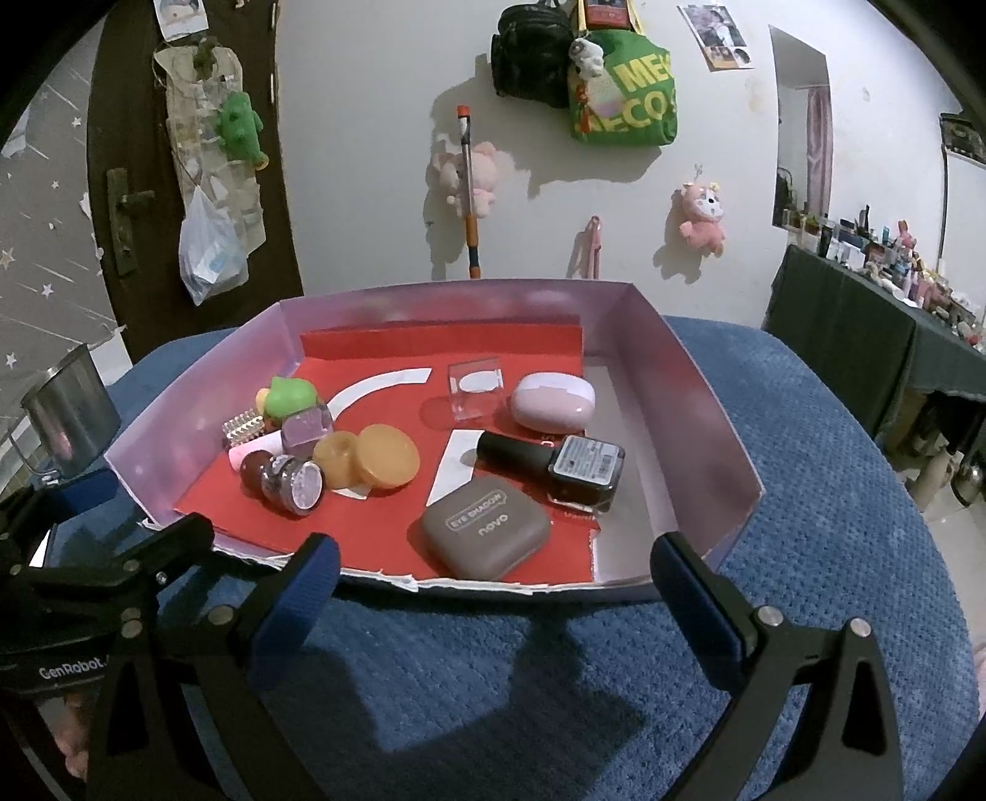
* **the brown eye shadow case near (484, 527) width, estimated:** 46 mm
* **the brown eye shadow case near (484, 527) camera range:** 156 mm
